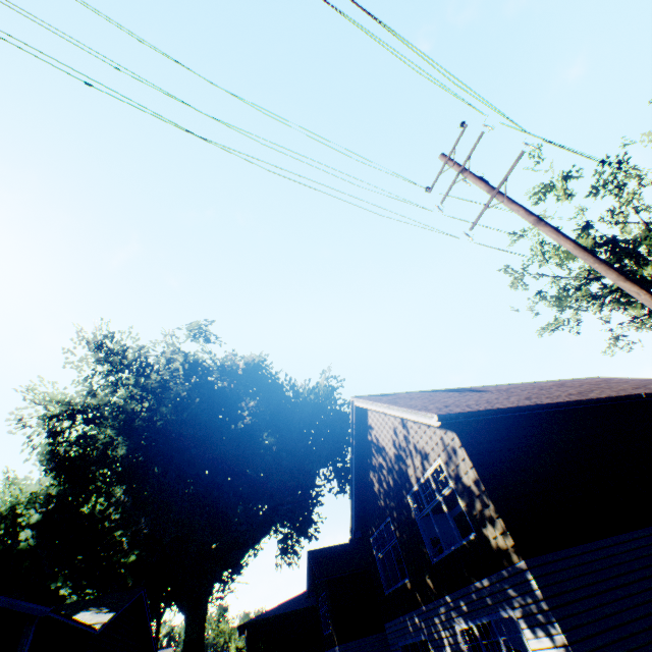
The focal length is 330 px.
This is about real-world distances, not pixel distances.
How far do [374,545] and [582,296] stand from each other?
25.6m

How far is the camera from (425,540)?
417 inches

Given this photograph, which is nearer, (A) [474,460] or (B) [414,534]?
(A) [474,460]

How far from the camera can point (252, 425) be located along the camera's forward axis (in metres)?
29.4

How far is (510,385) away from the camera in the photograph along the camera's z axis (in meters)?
17.3

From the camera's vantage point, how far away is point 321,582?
73.0 ft

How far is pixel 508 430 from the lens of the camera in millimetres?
9445

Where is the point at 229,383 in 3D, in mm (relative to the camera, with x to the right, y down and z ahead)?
(-8892, 5316, 30109)

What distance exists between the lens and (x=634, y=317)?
26.4 m

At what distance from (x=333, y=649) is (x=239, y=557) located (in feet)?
42.9

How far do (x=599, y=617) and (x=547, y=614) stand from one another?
103 centimetres

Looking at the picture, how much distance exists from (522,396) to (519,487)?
4.81 m

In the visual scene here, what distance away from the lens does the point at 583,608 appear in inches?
256

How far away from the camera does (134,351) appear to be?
2791cm

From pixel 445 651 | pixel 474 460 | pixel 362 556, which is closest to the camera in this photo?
pixel 474 460

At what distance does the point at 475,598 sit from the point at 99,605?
16615 mm

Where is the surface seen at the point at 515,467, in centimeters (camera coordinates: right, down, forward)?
(501, 372, 859)

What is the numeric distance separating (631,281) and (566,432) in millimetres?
6228

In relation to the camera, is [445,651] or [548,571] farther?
[445,651]

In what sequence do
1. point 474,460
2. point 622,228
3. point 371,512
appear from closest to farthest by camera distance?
point 474,460, point 371,512, point 622,228

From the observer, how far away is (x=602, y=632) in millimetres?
6266

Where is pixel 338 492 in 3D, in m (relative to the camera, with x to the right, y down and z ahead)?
(1.25, 16.33, 31.97)

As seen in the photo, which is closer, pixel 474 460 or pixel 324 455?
pixel 474 460
